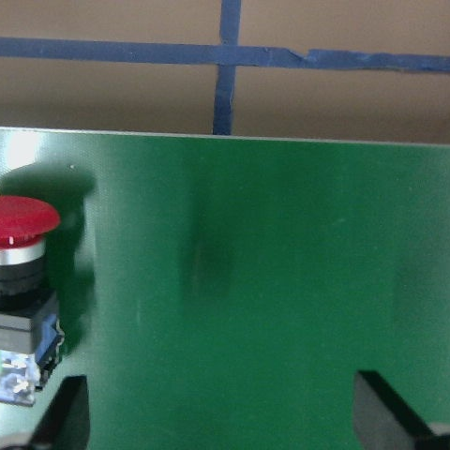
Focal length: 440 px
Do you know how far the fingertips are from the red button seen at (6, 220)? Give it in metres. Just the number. 0.101
